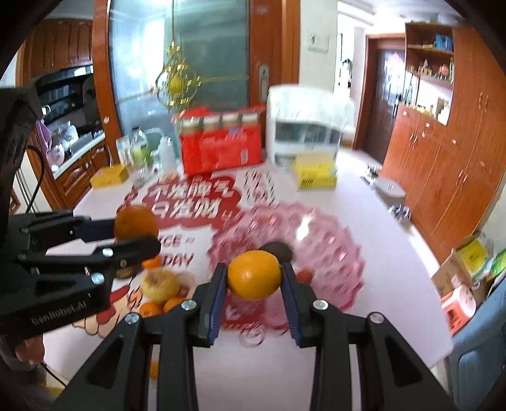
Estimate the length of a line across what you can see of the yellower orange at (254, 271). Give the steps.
Physical span: about 3.1 cm
Endpoints: (254, 249), (254, 301)
Span in pixels = 301 - 249 = 52 px
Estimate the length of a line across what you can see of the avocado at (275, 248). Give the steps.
Physical span: about 5.7 cm
Endpoints: (266, 242), (292, 259)
Span in pixels = sqrt((292 - 266)^2 + (259 - 242)^2) = 31 px
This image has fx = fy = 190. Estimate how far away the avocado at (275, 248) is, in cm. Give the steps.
Depth = focal length * physical span / span in pixels = 190 * 5.7 / 31 = 34.9 cm
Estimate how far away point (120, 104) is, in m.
0.591
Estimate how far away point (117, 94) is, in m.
0.556
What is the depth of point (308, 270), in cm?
33.4
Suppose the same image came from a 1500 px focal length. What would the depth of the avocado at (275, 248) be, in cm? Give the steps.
Depth = focal length * physical span / span in pixels = 1500 * 5.7 / 31 = 275.8 cm
